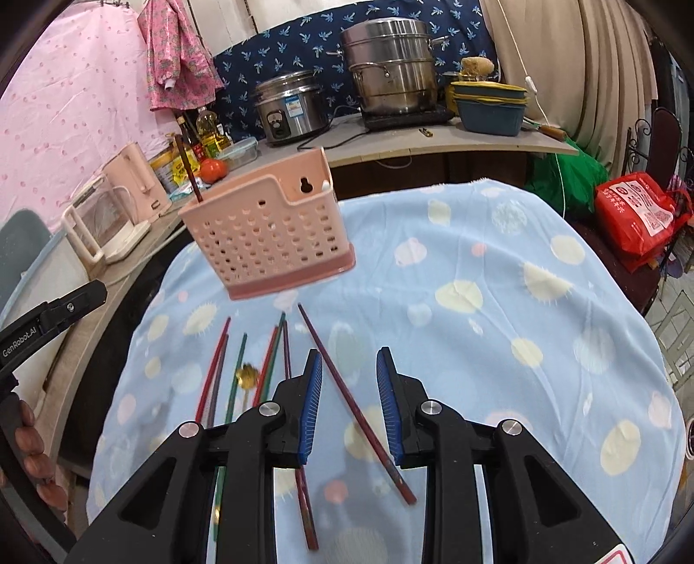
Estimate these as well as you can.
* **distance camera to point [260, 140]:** 1.10 m
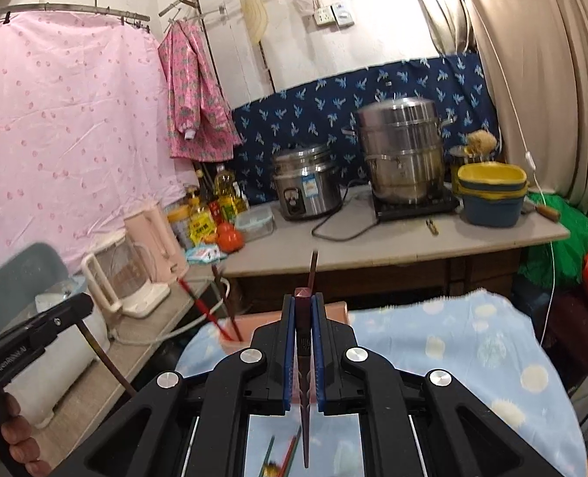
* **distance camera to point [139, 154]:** 0.97 m
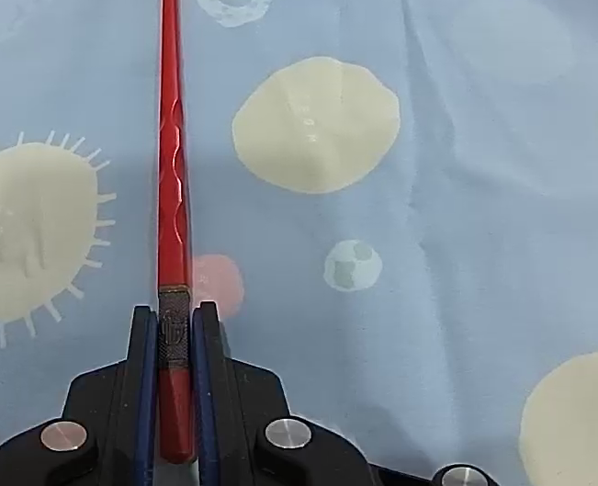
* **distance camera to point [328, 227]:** 0.14 m
